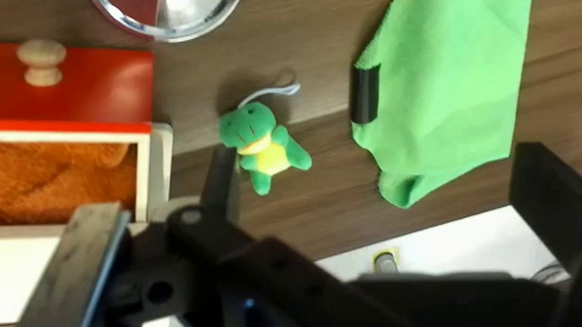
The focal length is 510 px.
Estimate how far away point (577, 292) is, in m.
0.08
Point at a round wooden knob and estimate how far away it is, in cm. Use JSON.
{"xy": [39, 53], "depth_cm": 25.6}
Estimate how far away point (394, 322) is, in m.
0.07
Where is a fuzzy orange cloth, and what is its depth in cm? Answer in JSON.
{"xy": [3, 184], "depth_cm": 27.0}
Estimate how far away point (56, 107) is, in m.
0.25
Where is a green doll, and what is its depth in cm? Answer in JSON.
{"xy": [268, 151], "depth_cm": 35.3}
